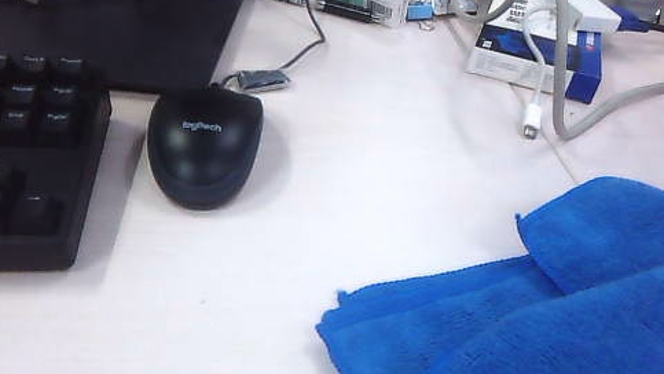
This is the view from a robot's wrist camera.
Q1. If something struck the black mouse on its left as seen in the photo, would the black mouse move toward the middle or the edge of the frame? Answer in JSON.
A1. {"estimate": "the middle"}

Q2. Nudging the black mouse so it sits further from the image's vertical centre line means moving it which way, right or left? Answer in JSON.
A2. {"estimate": "left"}

